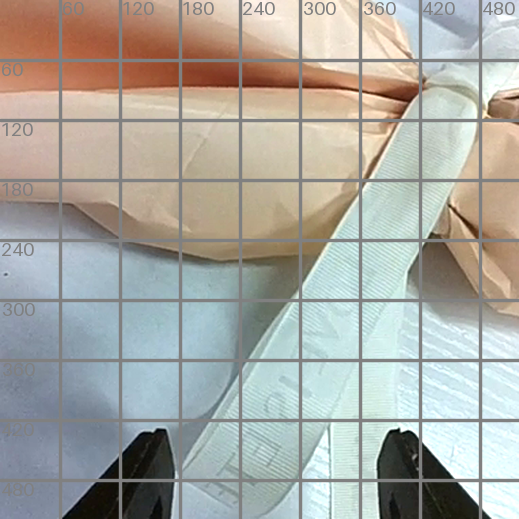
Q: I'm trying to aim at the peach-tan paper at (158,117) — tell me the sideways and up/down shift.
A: left: 3.2 centimetres / up: 6.2 centimetres
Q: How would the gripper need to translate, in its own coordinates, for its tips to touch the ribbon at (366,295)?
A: right: 2.2 centimetres / up: 1.5 centimetres / forward: 4.0 centimetres
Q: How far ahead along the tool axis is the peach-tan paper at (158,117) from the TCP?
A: 4.9 centimetres
